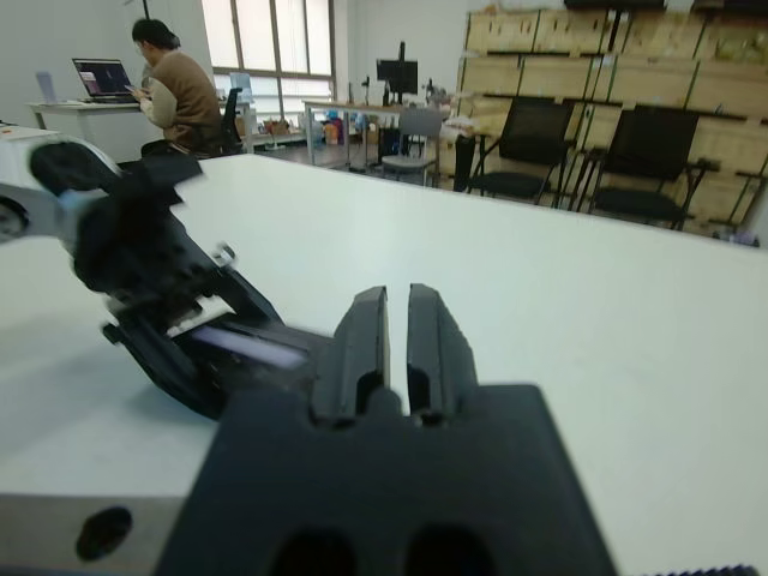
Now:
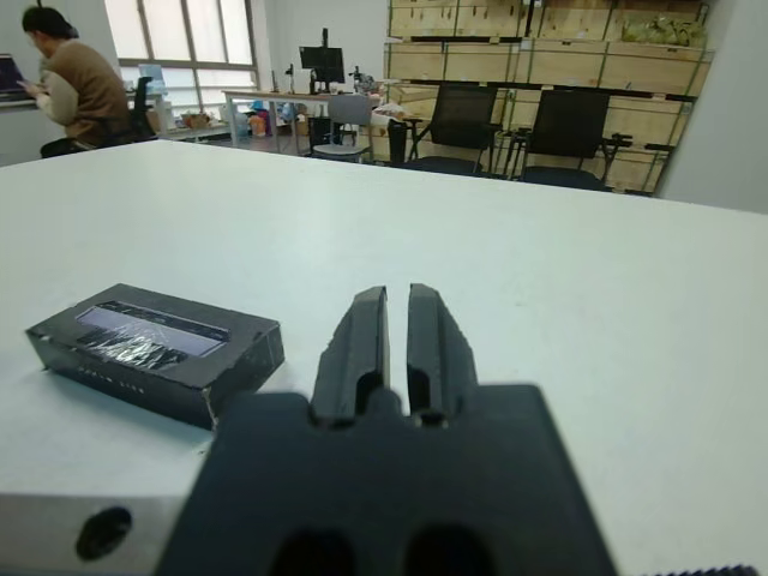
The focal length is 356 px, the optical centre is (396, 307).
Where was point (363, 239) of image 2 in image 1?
[417, 269]
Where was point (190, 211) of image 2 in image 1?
[265, 229]
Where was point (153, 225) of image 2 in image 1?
[233, 240]
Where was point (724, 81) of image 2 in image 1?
out of view
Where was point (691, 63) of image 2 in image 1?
out of view
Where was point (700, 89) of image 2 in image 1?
out of view
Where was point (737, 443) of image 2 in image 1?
out of view
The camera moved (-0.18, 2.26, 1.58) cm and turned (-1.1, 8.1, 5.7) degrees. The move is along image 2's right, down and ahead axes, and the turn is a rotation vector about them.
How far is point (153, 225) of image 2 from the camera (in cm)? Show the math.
In image 1: (233, 240)
Lens distortion: small
With the camera's turn undone = (233, 240) rotated by (1.1, -8.1, -5.7) degrees = (160, 248)
Shift in y = 248 - 225 = 23 px
Pixels from centre = 248 - 307 = -59 px
Depth = (focal length * move down - pixels from centre * move ahead) / shift = (356 * 2.26 - (-59) * 1.58) / 23 = (804.56 - (-93.22)) / 23 = 897.78 / 23 = 39.0 cm
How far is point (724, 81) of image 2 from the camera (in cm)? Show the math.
In image 1: out of view, so can't triangulate
Depth by eye ≈ 212.7 cm
